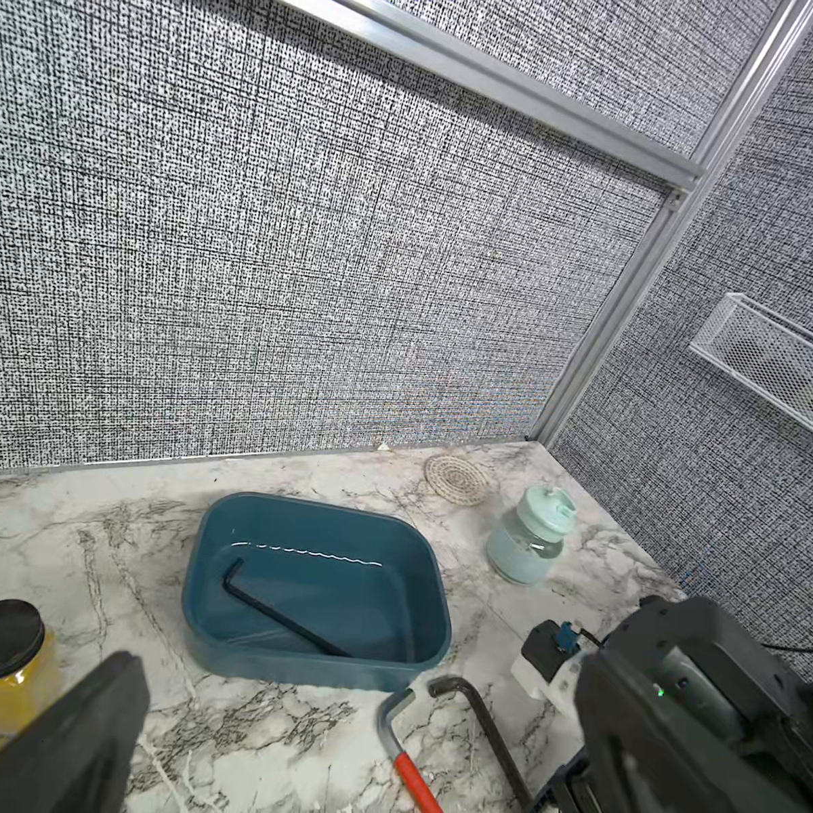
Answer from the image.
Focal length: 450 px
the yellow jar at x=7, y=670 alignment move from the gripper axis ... left: 20.4 cm and down: 15.9 cm
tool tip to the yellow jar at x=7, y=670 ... 28.2 cm
